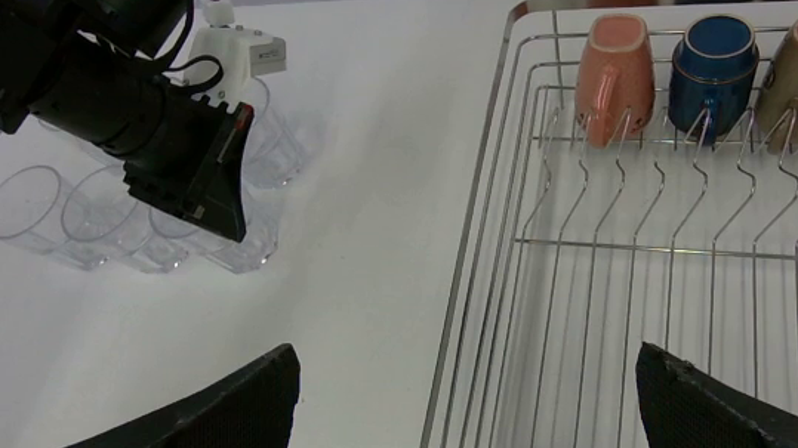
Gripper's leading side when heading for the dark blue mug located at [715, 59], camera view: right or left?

right

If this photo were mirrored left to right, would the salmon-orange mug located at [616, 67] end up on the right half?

no

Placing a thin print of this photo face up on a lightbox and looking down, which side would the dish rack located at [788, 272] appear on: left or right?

right

